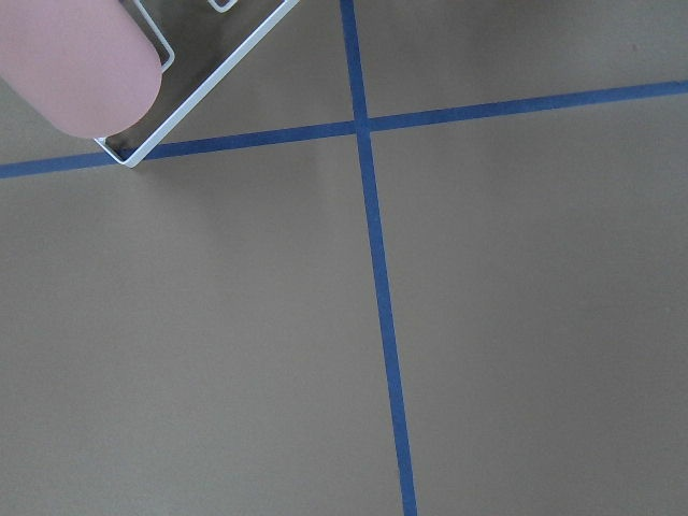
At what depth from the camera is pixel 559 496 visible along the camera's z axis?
367 mm

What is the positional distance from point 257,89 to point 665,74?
298 millimetres

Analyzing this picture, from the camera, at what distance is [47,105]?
272 mm

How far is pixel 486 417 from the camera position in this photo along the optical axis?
0.367 meters

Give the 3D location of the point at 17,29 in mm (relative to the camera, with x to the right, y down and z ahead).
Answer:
(-150, -107, 228)

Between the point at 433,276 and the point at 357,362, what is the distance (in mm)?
84

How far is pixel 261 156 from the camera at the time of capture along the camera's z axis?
0.367m

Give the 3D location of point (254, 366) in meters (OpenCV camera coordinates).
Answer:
(-0.066, 0.077, 0.368)

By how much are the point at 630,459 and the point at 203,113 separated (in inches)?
15.88

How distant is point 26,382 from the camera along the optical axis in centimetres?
37.0

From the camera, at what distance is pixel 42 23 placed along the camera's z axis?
23.2 centimetres

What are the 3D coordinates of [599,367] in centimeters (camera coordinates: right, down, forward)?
(18.6, 7.8, 36.5)

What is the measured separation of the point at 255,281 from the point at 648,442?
0.312 m

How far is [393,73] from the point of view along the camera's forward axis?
36.5 centimetres

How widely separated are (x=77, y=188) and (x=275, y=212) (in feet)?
0.482

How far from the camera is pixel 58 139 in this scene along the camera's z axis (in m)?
0.368

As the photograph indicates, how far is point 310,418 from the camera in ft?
1.207

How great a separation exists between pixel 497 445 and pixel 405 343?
0.330 feet
